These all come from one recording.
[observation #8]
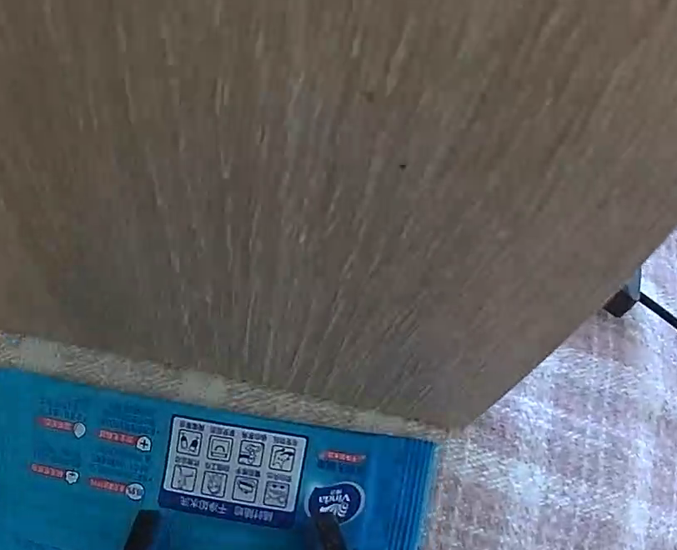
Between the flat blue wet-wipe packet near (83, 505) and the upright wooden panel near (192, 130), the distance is four inches.
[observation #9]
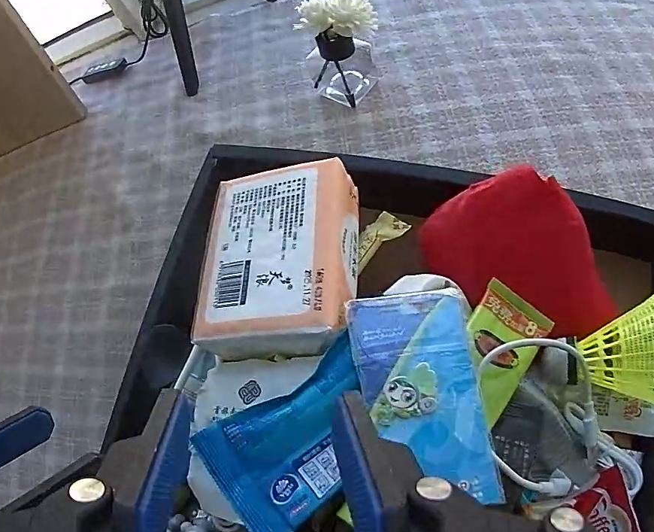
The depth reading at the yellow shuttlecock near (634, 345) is eight inches.
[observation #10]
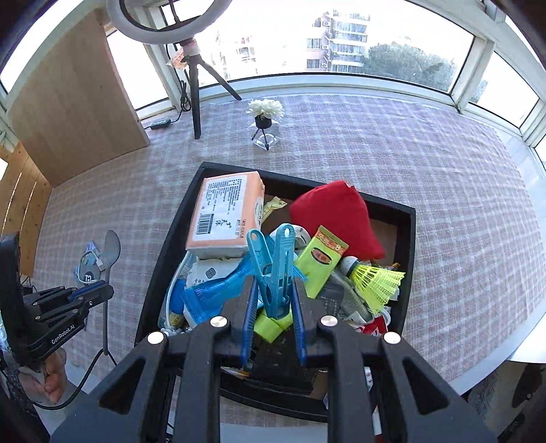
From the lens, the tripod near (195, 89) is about thirteen inches away.
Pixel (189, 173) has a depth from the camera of fifteen inches.
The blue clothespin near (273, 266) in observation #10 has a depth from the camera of four inches.
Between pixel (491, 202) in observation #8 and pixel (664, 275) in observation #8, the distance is six inches.
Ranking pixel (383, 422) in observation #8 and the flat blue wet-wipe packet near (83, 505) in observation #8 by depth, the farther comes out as pixel (383, 422) in observation #8.
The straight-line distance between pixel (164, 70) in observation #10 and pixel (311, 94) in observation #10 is fourteen inches.
